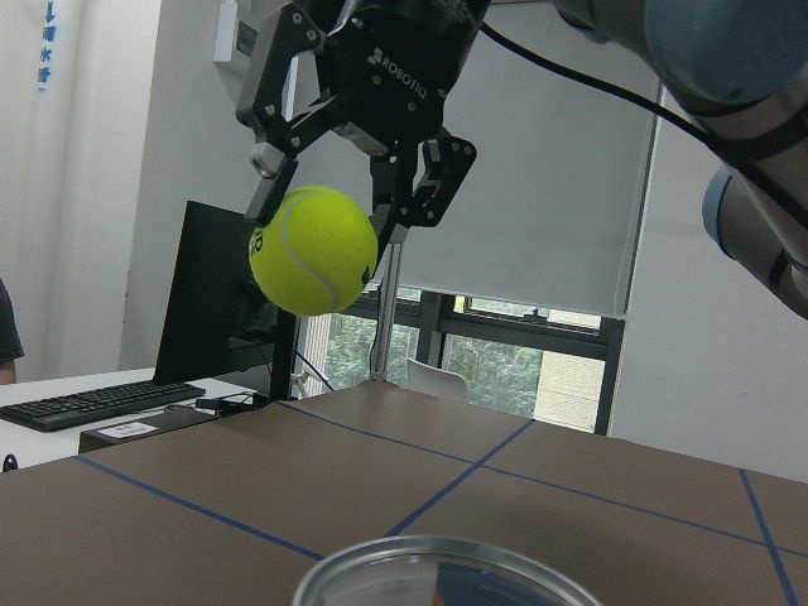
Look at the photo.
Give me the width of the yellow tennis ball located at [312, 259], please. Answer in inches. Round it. 2 in
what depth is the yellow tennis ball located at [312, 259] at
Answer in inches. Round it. 12 in
